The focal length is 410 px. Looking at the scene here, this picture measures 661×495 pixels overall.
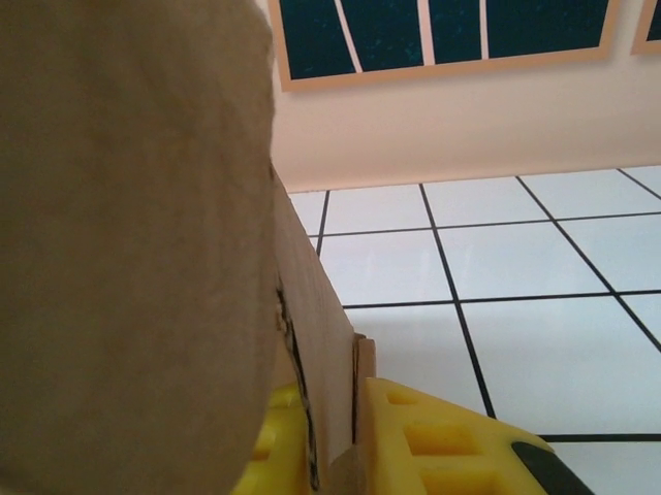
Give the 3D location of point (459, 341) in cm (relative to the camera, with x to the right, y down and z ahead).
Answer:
(7.7, 5.4, 24.2)

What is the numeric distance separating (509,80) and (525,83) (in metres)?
0.016

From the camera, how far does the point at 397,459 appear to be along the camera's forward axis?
0.059 metres

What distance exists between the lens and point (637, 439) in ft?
0.591

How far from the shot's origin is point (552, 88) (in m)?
0.416

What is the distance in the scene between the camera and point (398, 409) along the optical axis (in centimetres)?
7.4

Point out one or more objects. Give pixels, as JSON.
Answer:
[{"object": "upright cardboard wall", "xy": [331, 340]}]

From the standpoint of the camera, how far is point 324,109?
0.442 m

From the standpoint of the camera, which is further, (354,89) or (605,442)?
(354,89)

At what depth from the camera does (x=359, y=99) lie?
1.423 ft

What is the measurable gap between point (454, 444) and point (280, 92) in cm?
42.6

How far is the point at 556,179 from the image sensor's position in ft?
1.340

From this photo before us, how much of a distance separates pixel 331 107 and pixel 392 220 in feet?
0.501

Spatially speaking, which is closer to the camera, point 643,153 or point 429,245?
point 429,245

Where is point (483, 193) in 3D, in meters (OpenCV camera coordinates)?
(0.152, -0.058, 0.402)

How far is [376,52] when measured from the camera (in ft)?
1.345

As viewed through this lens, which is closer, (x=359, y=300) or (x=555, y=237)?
(x=359, y=300)

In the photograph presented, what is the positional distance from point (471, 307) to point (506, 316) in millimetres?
22
